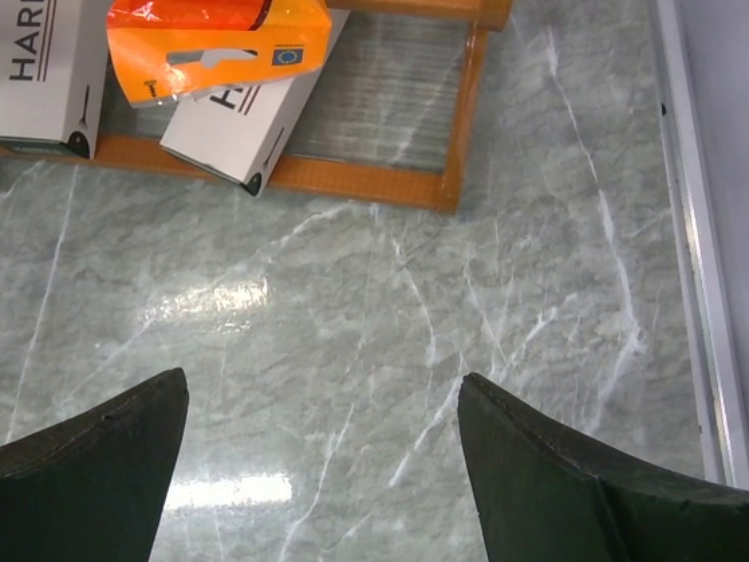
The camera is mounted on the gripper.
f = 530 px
- the orange pack at (173, 47) left/right of gripper: left
